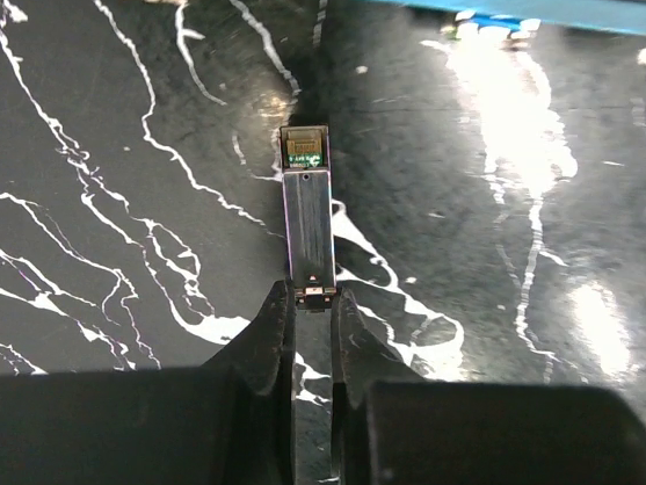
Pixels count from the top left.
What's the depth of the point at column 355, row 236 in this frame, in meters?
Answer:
about 0.148 meters
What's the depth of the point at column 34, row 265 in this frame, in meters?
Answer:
about 0.163 meters
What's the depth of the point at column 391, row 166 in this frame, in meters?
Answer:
about 0.136 meters
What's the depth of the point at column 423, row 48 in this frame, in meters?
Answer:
about 0.120 meters
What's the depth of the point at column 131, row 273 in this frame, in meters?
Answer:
about 0.162 meters
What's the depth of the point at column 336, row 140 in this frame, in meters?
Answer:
about 0.134 meters
